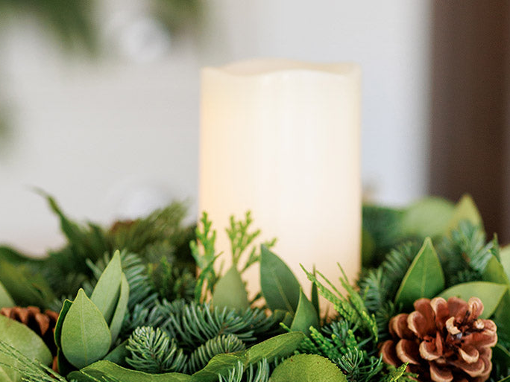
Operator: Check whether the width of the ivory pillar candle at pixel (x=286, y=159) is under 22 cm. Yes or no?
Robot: Yes
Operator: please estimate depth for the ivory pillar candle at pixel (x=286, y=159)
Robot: Approximately 688 mm
